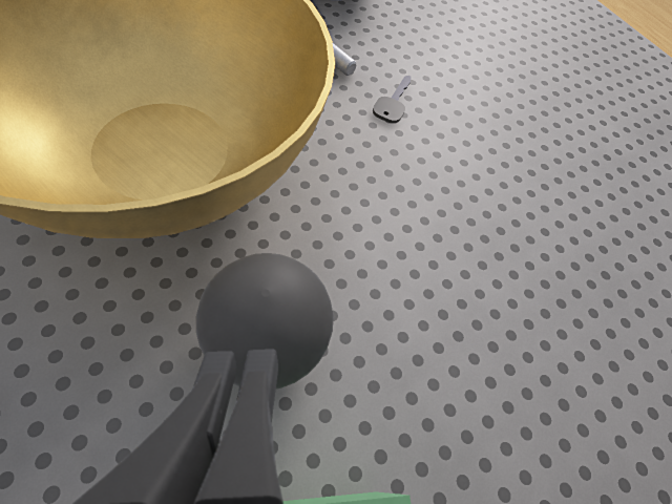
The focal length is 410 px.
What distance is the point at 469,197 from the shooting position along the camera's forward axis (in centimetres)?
26.6

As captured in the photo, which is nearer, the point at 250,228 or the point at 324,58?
the point at 324,58

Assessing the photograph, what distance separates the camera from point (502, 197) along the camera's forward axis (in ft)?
0.89

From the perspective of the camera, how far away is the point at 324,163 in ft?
0.86

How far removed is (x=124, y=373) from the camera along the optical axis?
0.611 feet

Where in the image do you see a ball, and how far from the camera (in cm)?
[267, 314], 14.9 cm

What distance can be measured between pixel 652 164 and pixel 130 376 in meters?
0.37

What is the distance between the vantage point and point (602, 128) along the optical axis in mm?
320

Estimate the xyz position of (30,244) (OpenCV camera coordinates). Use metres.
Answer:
(-0.157, -0.004, 0.210)

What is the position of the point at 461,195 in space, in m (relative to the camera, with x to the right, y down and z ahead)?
(0.082, -0.037, 0.266)

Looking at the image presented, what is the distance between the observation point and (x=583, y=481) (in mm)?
191

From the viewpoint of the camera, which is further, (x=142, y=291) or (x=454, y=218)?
(x=454, y=218)

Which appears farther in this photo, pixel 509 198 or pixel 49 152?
pixel 509 198

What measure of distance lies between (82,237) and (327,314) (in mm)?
143

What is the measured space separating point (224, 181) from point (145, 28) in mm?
173

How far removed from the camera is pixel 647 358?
227 mm

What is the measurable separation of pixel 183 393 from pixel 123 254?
8.1cm

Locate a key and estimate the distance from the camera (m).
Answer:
(392, 104), 0.295 m

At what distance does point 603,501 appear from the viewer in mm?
188

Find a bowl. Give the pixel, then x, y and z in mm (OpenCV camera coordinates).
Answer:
(153, 109), at (-116, -91, 260)
